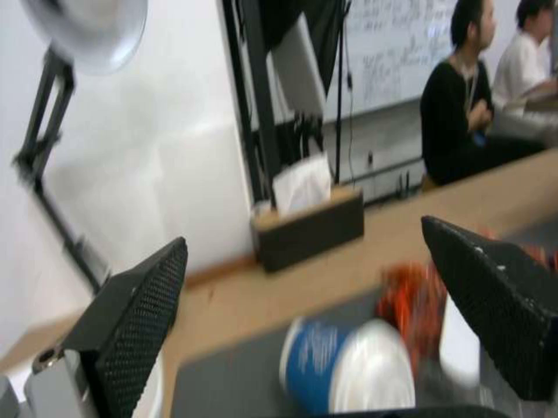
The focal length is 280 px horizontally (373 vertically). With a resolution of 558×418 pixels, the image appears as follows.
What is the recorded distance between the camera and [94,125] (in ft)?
1.802

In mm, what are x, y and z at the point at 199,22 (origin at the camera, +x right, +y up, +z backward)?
(-152, 277, -550)

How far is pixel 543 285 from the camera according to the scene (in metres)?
0.071

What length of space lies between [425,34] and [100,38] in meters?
2.962

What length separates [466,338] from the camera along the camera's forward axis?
297 mm

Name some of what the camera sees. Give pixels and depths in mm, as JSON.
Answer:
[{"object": "cup", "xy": [342, 366], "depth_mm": 225}]

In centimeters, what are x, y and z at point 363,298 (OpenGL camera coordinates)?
(13.5, -10.2, -44.3)

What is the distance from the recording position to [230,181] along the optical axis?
22.68 inches

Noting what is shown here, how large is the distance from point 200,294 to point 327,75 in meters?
0.937

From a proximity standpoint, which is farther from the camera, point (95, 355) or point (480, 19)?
point (480, 19)

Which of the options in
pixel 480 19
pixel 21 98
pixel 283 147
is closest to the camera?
pixel 21 98

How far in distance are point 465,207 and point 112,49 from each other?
69.0 centimetres

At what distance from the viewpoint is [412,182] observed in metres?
3.070

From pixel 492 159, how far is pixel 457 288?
2.035 meters

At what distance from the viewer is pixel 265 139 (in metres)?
0.748

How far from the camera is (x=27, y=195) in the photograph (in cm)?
54.3

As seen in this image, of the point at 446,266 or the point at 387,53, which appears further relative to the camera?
the point at 387,53

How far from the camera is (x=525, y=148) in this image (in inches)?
63.98
